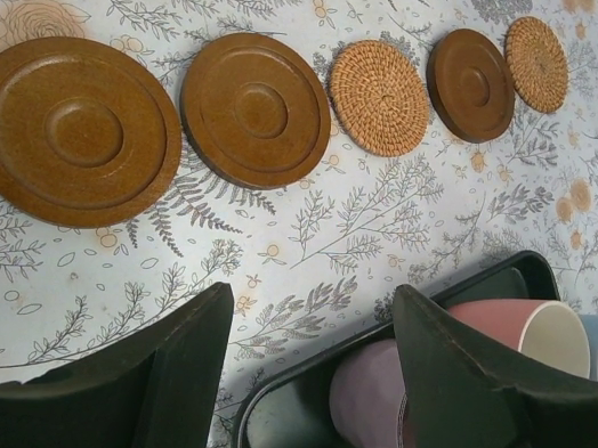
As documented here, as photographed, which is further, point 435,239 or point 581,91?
point 581,91

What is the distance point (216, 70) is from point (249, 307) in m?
0.160

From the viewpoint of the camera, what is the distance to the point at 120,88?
27.1 cm

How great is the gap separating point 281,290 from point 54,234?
0.473ft

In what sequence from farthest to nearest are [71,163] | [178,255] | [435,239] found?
[435,239], [178,255], [71,163]

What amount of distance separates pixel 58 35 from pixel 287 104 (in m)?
0.145

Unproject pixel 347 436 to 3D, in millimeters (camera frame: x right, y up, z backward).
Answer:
(33, -145, -297)

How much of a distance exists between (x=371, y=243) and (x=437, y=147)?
0.387ft

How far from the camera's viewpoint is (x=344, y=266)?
33.9cm

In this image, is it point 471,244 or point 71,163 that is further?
point 471,244

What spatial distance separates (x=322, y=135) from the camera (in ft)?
1.081

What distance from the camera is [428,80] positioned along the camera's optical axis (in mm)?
399

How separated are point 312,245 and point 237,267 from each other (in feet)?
0.195

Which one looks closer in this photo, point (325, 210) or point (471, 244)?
point (325, 210)

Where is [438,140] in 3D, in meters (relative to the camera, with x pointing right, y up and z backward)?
(0.128, 0.076, -0.400)

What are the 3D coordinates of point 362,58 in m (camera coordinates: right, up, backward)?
(0.052, 0.135, -0.362)

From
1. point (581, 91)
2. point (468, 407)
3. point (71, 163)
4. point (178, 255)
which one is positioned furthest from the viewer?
point (581, 91)

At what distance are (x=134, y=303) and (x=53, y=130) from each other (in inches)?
4.26

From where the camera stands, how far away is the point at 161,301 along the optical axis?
0.276 m

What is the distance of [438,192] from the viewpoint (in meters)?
0.393

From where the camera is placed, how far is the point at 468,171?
0.414 metres

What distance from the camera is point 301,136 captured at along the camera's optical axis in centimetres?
32.5

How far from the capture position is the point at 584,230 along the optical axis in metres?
0.494
